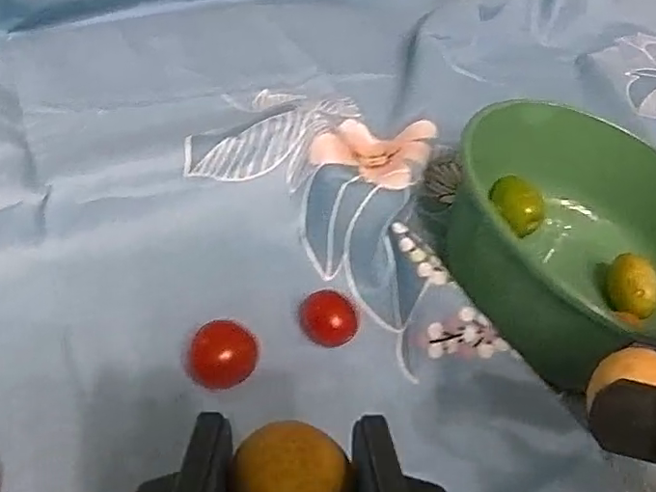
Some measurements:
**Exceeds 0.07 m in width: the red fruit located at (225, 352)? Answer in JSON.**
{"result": false}

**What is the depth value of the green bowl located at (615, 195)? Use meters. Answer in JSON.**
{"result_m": 0.388}

